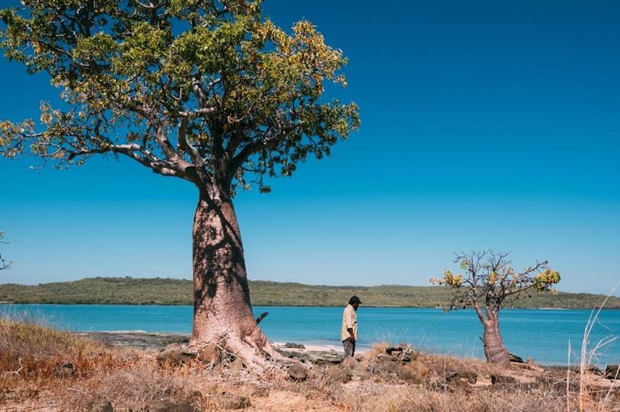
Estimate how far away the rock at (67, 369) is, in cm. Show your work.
Endpoints: (56, 370), (75, 370)
Actual span ≈ 28.4 cm
Span in pixels = 75 - 56 = 19 px
Focal length ≈ 550 px
Depth = focal length * actual span / span in pixels = 550 * 28.4 / 19 = 822.1 cm
